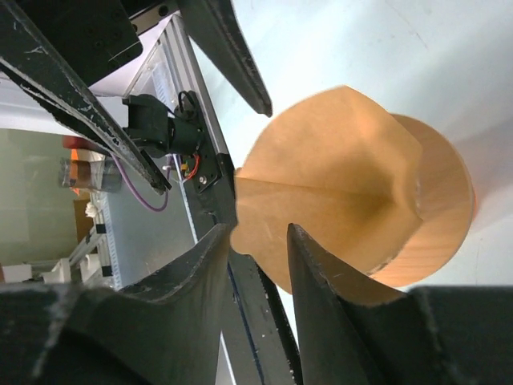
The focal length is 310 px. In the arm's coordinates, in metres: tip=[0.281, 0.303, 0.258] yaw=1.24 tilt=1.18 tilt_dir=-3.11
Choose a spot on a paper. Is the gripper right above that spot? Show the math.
Paper: pixel (332, 168)
Where the gripper would land: (338, 232)
Gap right in the picture ≈ 0.005 m
Gap up in the picture ≈ 0.042 m
Picture right, in the arm's axes = (cos(yaw), sin(yaw)) = (cos(1.24), sin(1.24)) = (0.325, 0.946)
Picture up, in the arm's axes = (-sin(yaw), cos(yaw)) = (-0.946, 0.325)
Move = gap right × picture right + gap up × picture up = 0.005 × (0.325, 0.946) + 0.042 × (-0.946, 0.325) = (-0.038, 0.018) m
New position = tip + move = (0.281, 0.303) + (-0.038, 0.018) = (0.243, 0.321) m
Length of the move = √((-0.038)² + 0.018²) = 0.042 m
Lined up (within 0.02 m)? 0.042 ≥ 0.02, so no
